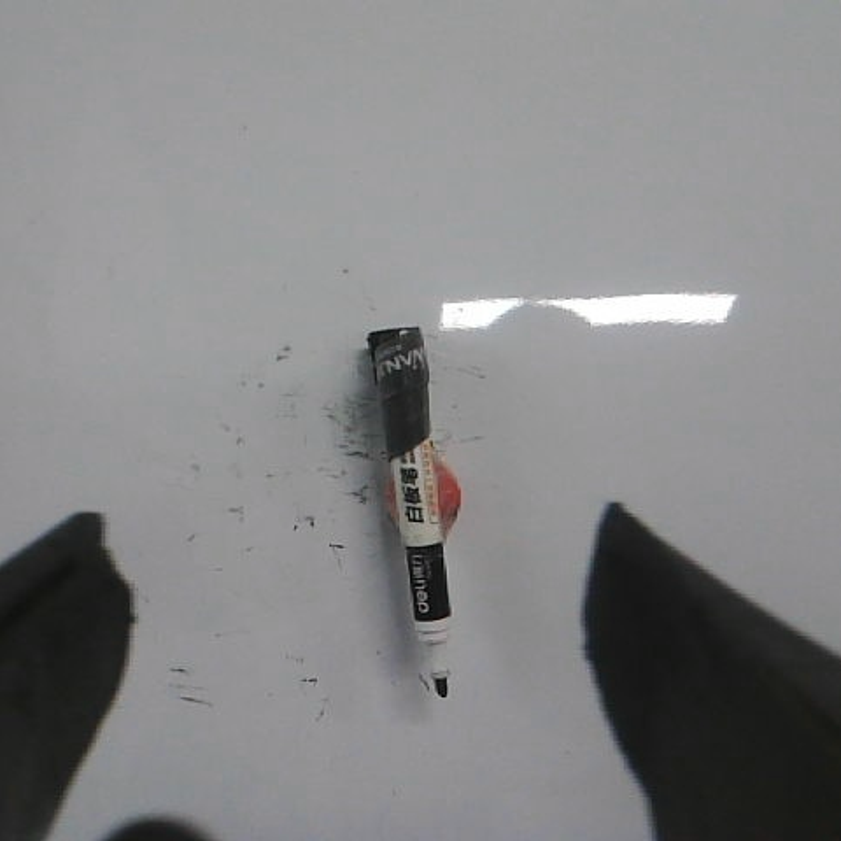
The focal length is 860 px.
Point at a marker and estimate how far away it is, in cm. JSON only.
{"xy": [400, 363], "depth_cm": 31.8}
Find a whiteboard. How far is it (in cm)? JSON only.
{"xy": [114, 235], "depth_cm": 34.8}
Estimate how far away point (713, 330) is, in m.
0.341
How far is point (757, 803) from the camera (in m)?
0.077
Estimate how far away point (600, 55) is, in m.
0.337
